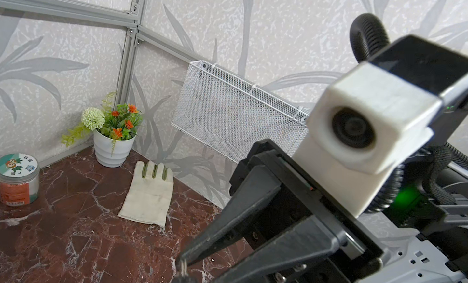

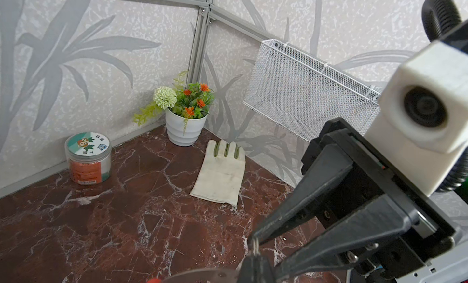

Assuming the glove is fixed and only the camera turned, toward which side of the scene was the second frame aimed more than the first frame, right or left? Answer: left
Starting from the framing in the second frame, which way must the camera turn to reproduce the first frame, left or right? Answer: right
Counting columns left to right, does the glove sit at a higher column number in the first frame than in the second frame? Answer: no
